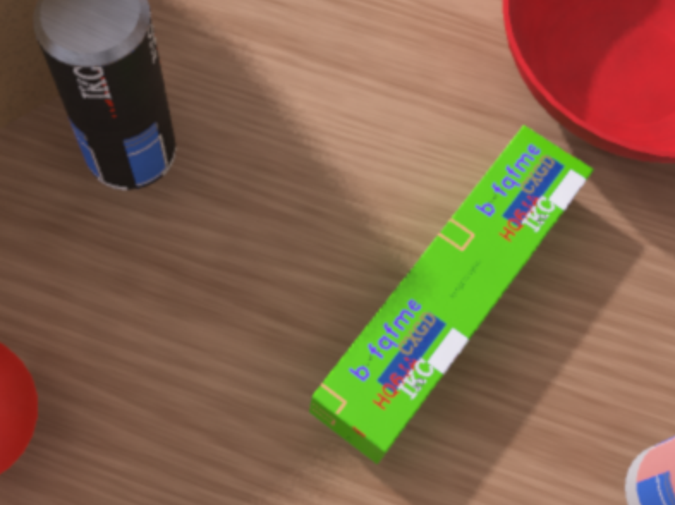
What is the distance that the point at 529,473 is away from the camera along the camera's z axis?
47.9 centimetres

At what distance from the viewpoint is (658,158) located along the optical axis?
0.492m

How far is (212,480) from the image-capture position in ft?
1.527

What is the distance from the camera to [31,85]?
20.42 inches

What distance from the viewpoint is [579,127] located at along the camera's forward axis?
0.493 m

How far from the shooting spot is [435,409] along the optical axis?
1.602 feet

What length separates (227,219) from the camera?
52.1cm

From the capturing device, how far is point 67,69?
0.407 meters
